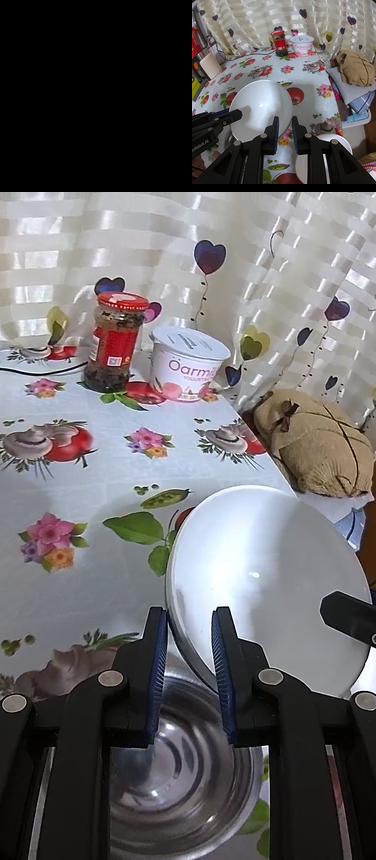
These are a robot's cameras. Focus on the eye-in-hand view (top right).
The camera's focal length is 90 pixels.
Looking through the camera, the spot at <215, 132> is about 72 millimetres away.
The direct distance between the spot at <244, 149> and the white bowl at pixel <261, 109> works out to 112 millimetres.
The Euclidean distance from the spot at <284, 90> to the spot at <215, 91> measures 447 millimetres.
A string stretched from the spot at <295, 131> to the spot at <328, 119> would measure 157 millimetres.
